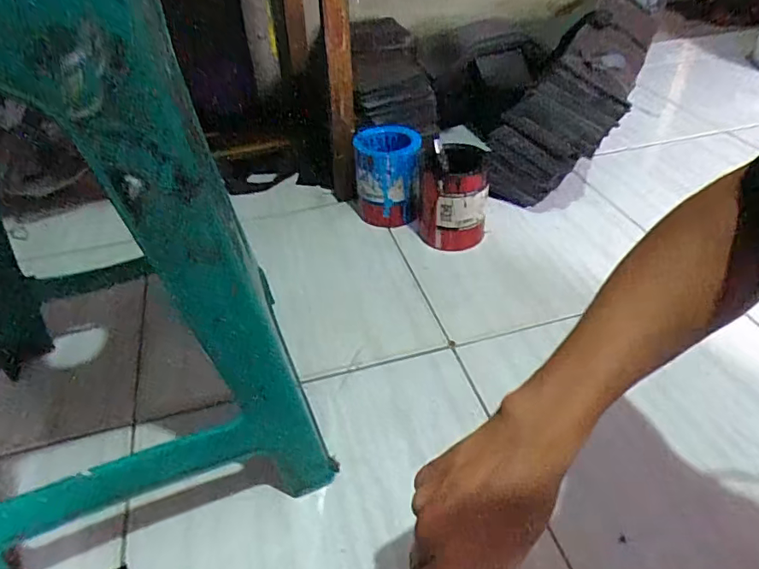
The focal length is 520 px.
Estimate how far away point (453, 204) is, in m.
0.77
